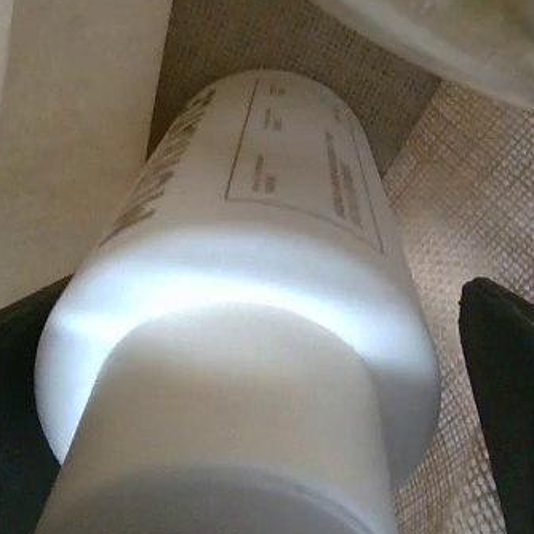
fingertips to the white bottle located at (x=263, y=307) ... 5.3 cm.
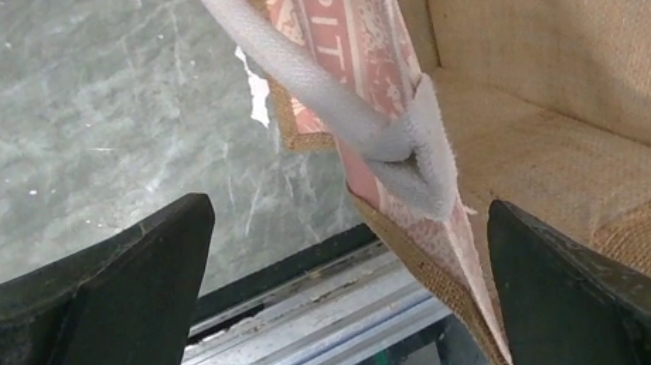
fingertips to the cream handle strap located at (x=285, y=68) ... 6.3 cm.
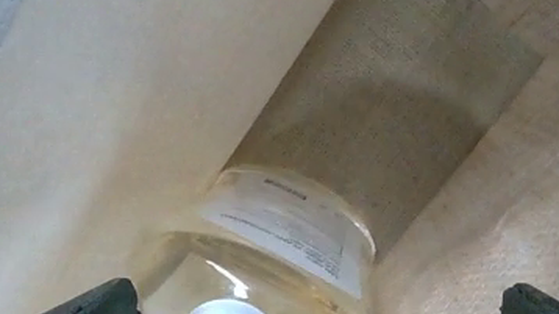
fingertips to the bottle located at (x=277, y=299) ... 4.3 cm.
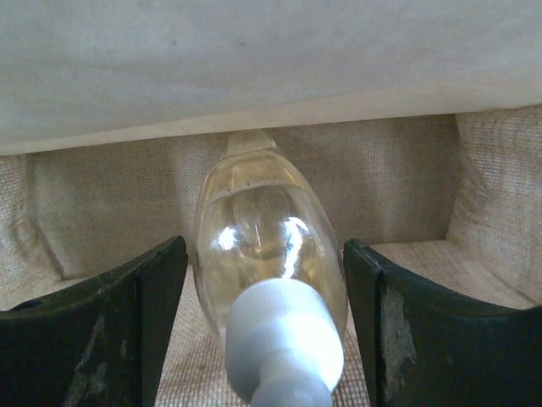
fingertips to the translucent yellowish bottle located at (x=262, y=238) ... 2.9 cm.
